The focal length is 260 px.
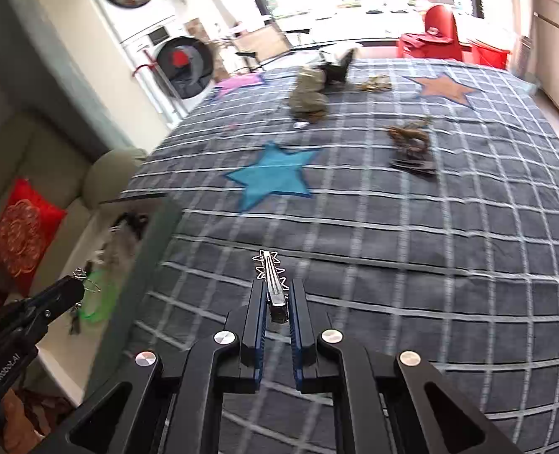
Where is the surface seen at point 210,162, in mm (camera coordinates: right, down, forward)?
(-106, -100, 378)

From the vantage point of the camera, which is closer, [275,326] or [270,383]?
[270,383]

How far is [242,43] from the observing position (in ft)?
4.566

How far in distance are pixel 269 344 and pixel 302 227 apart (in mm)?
115

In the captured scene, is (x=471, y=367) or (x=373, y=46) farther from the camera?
(x=373, y=46)

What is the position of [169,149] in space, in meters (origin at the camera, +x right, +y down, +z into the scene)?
(-0.219, -0.155, 0.465)

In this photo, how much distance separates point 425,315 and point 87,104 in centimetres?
118.7

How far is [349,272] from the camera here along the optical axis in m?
0.208

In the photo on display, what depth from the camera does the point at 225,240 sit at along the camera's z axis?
27.2 centimetres

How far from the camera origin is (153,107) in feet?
3.756

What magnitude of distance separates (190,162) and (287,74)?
324 millimetres

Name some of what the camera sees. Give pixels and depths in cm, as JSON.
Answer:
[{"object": "silver star-edged hair clip", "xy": [270, 275], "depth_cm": 13.0}, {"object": "grey checked cloth", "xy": [407, 252], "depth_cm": 20.0}]

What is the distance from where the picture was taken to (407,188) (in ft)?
0.778

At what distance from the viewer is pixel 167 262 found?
281 mm

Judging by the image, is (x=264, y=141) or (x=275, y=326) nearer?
(x=275, y=326)

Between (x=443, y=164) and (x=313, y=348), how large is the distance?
26.2cm

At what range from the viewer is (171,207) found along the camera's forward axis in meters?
0.304

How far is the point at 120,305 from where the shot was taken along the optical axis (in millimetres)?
225
